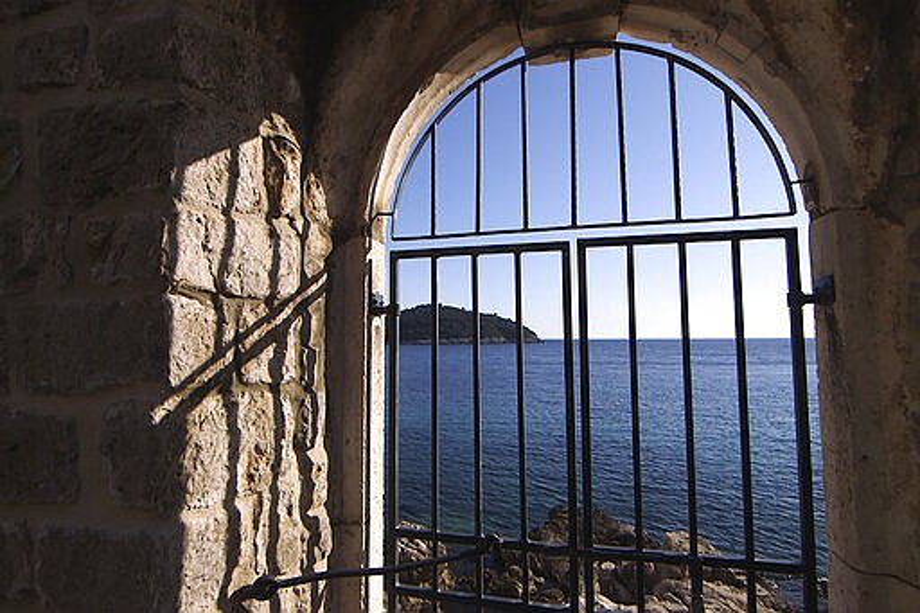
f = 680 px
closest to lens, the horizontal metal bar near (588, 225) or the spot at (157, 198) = spot at (157, 198)
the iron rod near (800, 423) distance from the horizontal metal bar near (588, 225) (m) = 1.02
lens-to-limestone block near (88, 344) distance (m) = 1.91
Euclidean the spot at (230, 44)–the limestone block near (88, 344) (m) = 1.01
